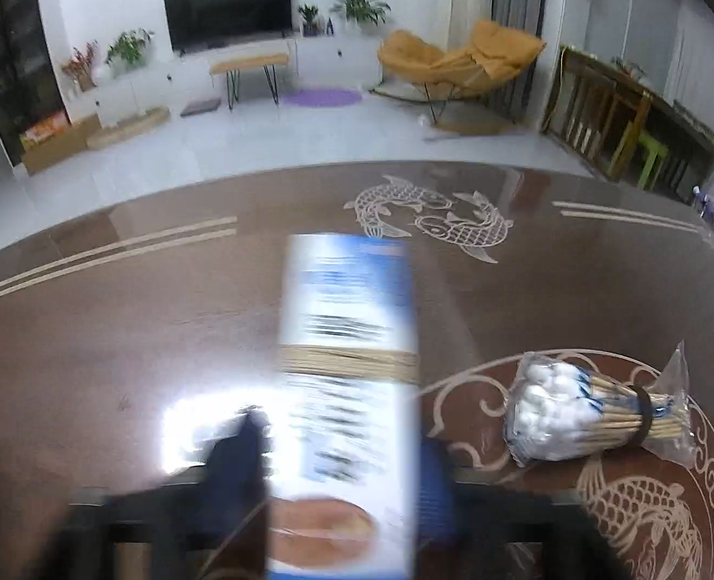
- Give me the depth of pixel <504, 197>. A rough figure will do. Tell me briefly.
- Somewhere near 25 centimetres.
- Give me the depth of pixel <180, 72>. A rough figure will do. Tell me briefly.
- Somewhere near 180 centimetres.
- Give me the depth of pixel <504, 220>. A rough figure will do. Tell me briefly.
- Somewhere near 23 centimetres.
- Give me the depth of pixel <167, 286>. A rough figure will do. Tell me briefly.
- Somewhere near 17 centimetres.
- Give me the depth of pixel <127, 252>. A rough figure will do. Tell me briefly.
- Somewhere near 19 centimetres.
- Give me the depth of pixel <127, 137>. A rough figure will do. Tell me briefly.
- Somewhere near 172 centimetres.
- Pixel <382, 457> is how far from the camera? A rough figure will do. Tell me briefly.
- Approximately 9 centimetres.
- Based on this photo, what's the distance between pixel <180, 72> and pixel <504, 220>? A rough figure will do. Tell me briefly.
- I get 256 centimetres.
